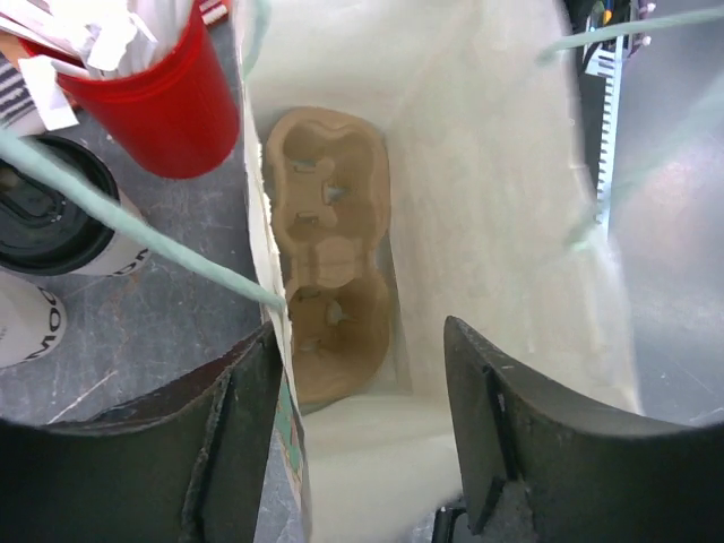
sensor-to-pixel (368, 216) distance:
33 centimetres
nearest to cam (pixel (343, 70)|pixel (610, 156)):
pixel (343, 70)
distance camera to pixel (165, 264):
39 centimetres
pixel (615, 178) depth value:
45 centimetres
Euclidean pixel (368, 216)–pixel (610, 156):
29 centimetres
